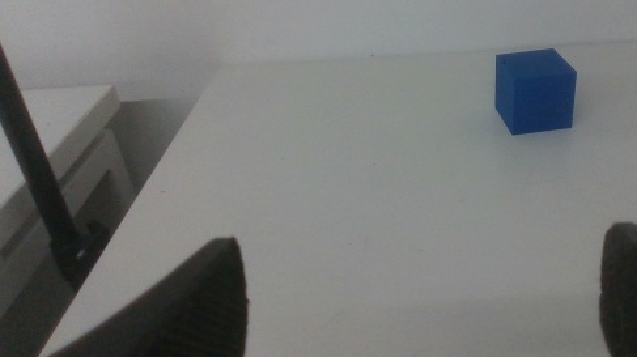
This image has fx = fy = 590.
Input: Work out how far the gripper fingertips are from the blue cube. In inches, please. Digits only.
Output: 14
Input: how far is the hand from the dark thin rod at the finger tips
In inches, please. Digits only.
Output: 17
